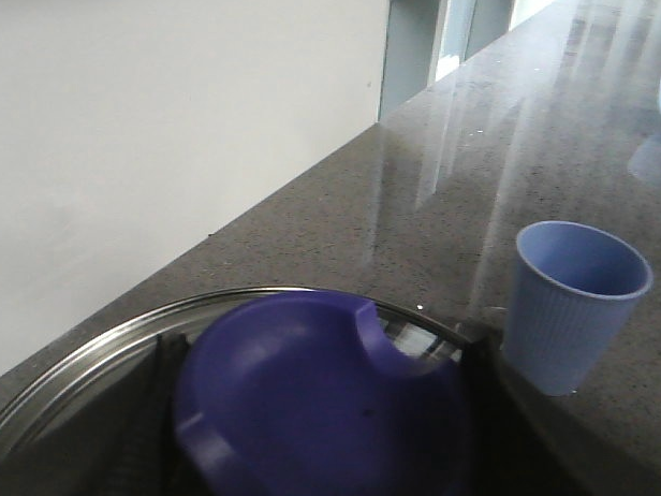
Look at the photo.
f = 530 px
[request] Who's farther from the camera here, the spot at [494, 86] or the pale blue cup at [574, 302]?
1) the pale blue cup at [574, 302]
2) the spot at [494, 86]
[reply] 2
